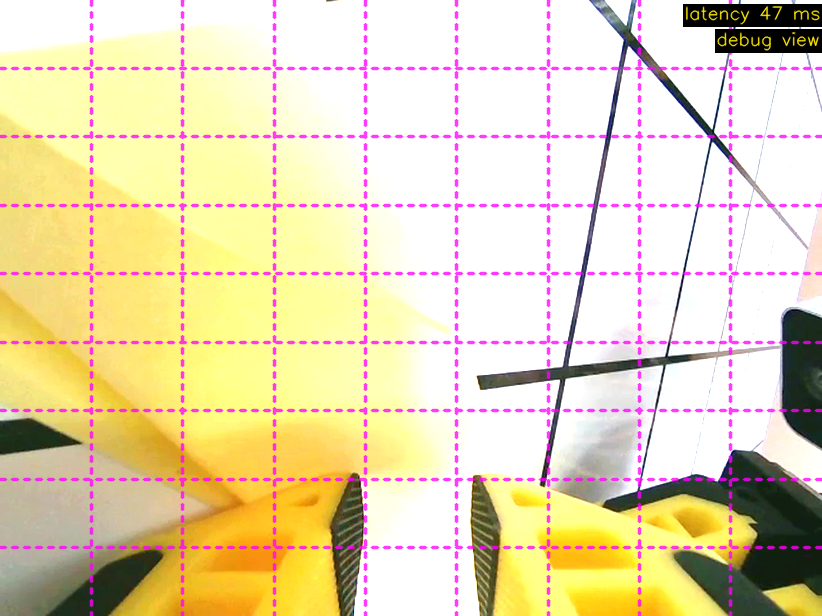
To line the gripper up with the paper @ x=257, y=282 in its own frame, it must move 44 millimetres up.
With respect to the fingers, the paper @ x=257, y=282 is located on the left.
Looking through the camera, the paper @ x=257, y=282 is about 72 millimetres away.
